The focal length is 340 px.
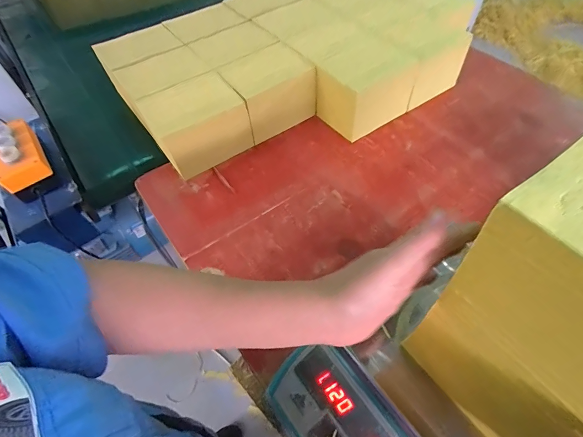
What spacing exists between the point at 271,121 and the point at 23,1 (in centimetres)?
124.7

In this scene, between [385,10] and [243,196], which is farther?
[385,10]

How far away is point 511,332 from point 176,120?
52.9 centimetres

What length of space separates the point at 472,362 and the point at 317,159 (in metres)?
0.46

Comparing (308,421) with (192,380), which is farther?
(192,380)

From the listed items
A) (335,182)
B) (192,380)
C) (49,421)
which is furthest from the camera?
(192,380)

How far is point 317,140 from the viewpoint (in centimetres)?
69.5

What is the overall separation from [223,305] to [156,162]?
0.48m

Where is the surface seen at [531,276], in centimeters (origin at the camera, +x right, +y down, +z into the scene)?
(13.6, 3.3, 19.1)

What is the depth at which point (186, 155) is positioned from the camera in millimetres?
614

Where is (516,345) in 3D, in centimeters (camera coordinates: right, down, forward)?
(15.2, 8.6, 22.8)

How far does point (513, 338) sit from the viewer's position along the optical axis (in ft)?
0.74

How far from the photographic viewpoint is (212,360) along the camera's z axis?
1218 mm

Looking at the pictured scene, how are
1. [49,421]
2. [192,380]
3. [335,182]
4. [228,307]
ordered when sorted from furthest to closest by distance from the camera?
[192,380], [335,182], [228,307], [49,421]

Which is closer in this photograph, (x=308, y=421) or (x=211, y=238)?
(x=308, y=421)

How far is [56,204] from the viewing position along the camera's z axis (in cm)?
58.0

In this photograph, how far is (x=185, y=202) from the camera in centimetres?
61.3

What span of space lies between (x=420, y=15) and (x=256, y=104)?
44.9cm

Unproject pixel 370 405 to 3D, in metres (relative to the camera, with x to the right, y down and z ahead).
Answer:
(0.083, 0.195, 0.350)

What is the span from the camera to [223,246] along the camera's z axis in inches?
21.72

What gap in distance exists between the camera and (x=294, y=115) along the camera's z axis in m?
0.70

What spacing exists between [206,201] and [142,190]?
0.444 feet

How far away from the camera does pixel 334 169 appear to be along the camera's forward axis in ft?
2.12
